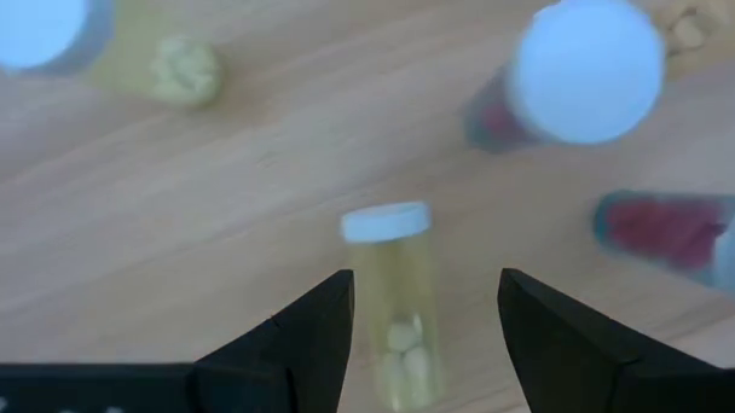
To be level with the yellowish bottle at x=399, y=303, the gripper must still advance 0.022m.
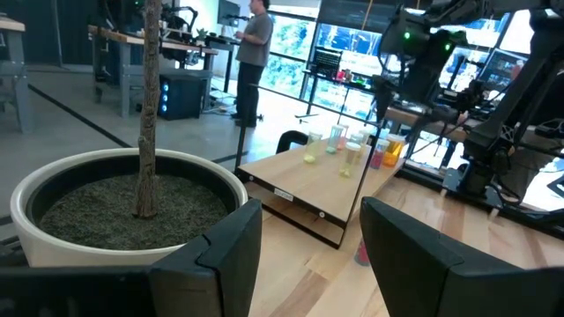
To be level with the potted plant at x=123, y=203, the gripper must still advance 0.073m.
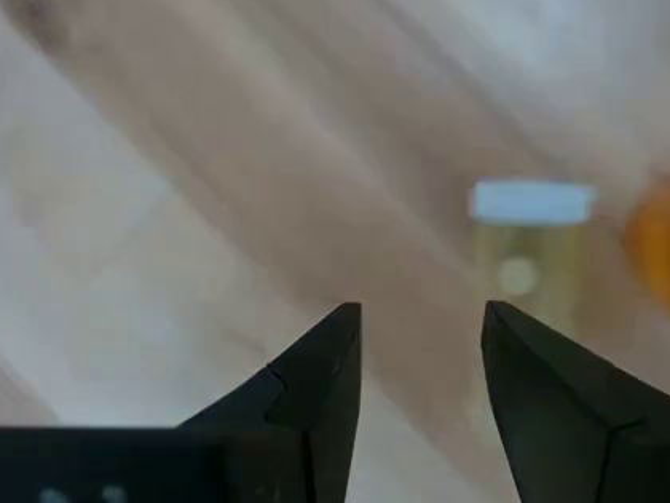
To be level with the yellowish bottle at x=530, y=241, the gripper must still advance 0.027m.
